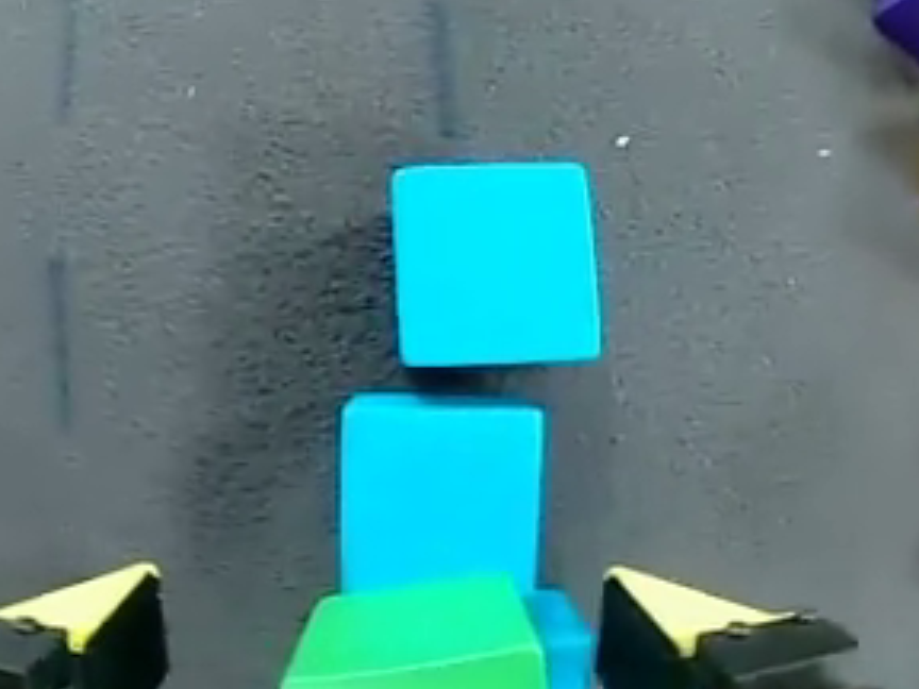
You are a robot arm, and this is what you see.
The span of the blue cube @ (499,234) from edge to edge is 29 mm.
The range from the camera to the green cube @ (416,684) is 65 mm.
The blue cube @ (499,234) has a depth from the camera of 96 mm.
